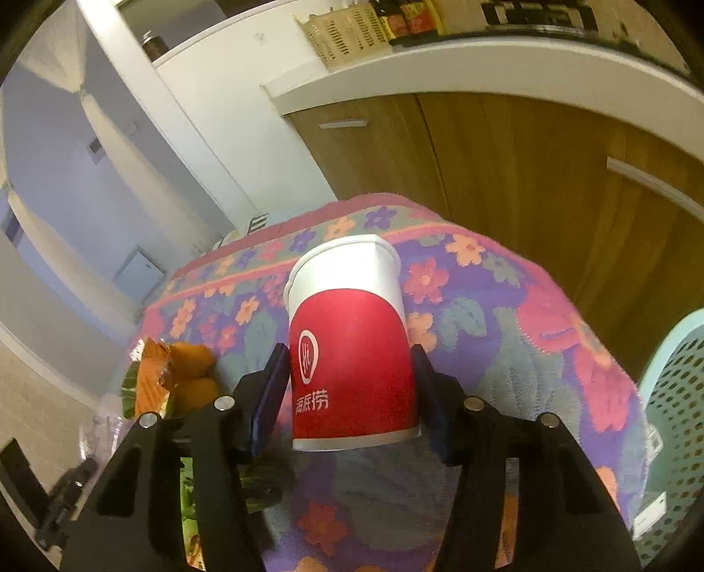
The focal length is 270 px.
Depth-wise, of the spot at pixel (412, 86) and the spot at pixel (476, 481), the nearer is the spot at pixel (476, 481).
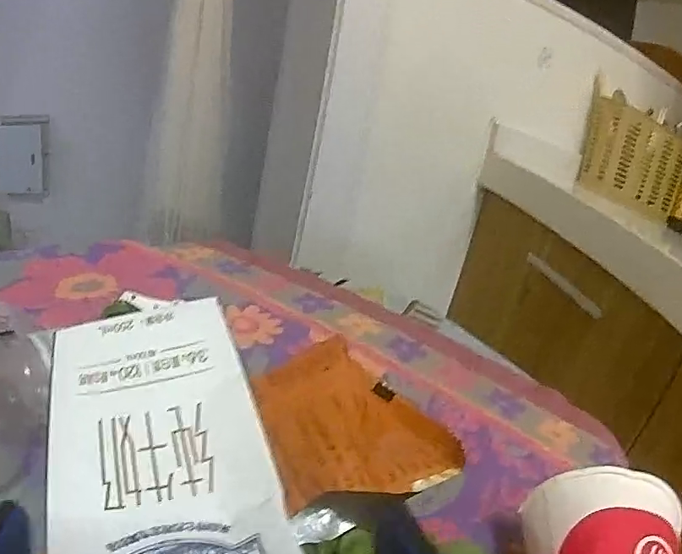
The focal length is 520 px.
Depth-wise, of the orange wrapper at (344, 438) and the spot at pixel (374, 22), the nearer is the orange wrapper at (344, 438).
